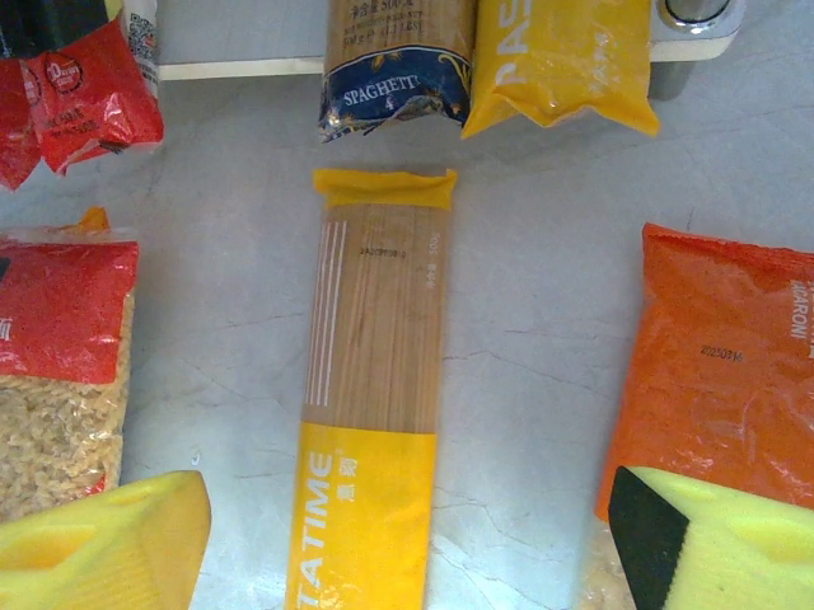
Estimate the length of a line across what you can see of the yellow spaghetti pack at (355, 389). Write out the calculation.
Actual size: about 7.5 cm
Edges: (307, 386), (438, 395)
Size in pixels = sqrt((438 - 307)^2 + (395 - 386)^2) = 131 px
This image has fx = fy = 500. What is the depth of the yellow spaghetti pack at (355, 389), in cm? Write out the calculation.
Depth = focal length * actual size / size in pixels = 500 * 7.5 / 131 = 28.6 cm
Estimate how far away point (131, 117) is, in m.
0.270
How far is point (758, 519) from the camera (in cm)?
6.9
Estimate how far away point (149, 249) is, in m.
0.367
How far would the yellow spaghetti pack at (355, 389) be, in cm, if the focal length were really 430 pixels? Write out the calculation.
Depth = focal length * actual size / size in pixels = 430 * 7.5 / 131 = 24.6 cm
